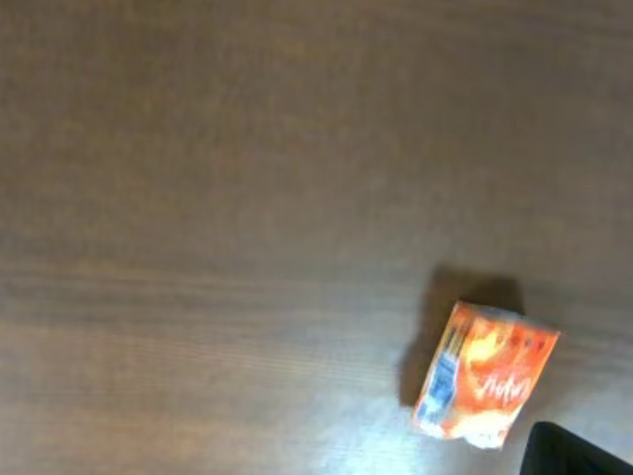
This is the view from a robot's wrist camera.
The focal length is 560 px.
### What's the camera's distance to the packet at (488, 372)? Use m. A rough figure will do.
0.30 metres

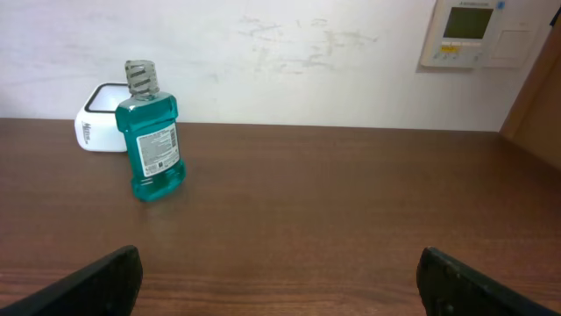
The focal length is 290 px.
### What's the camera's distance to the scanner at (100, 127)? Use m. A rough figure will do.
0.47 metres

